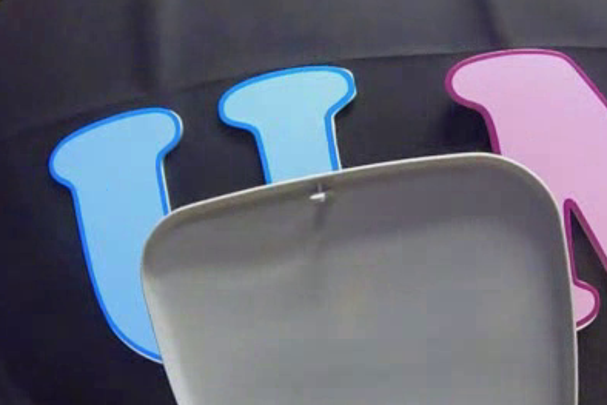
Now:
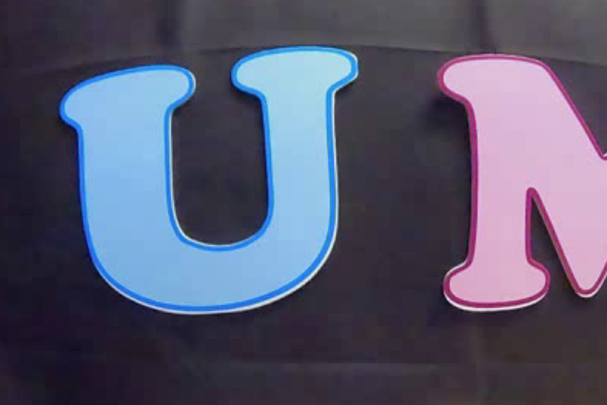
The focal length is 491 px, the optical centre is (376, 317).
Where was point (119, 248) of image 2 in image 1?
[128, 306]
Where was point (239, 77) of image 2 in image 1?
[227, 112]
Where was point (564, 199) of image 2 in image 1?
[606, 207]
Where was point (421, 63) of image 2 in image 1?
[426, 71]
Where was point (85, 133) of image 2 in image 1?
[78, 190]
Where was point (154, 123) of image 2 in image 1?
[147, 172]
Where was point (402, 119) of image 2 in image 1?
[414, 136]
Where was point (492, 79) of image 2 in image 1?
[507, 79]
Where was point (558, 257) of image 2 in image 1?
[606, 273]
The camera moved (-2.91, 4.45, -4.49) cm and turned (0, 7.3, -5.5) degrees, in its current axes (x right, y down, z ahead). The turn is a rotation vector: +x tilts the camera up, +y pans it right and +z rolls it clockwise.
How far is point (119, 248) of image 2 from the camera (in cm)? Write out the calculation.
Same point in image 1: (128, 306)
Lens distortion: too large to triangulate
Estimated depth ≈ 47.7 cm
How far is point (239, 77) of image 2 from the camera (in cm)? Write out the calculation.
Same point in image 1: (227, 112)
Lens distortion: too large to triangulate
Estimated depth ≈ 43.7 cm
